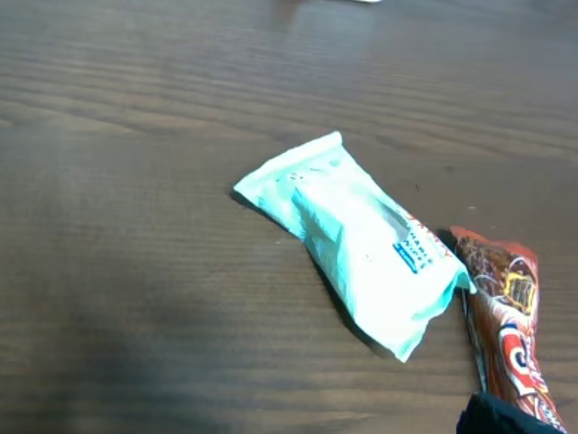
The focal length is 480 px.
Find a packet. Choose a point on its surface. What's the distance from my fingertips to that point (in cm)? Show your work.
Where the fingertips would meet: pixel (214, 420), depth: about 9.5 cm
Packet: pixel (393, 271), depth: about 23.3 cm
Forward = object depth - fingertip depth = 23.3 - 9.5 = 13.8 cm
Right of the fingertips: about 8.4 cm
Down from the fingertips: about -2.3 cm
Straight-line distance = sqrt(forward^2 + right^2 + down^2) = sqrt(13.8^2 + 8.4^2 + (-2.3)^2) = 16.3 cm
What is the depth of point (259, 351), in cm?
22.8
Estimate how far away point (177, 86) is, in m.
0.331
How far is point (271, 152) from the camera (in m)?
0.311
